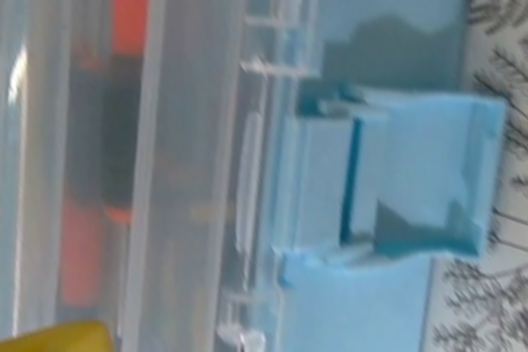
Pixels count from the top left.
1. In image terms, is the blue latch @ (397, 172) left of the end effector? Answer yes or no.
no
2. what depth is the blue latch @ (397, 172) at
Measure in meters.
0.161
